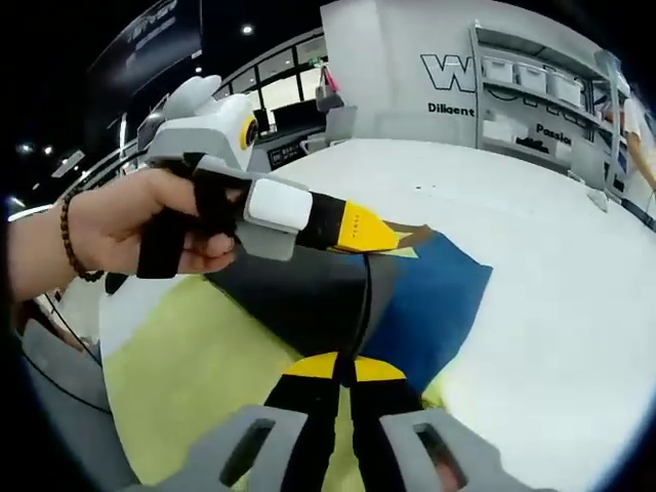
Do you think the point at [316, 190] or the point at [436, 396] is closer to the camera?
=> The point at [436, 396] is closer to the camera.
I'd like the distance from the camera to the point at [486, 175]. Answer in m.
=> It's about 0.420 m away.
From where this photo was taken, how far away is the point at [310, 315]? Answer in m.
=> Depth: 0.179 m.
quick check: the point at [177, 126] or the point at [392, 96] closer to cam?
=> The point at [177, 126], by the look of it.
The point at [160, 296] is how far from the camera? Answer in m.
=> Estimated at 0.230 m.
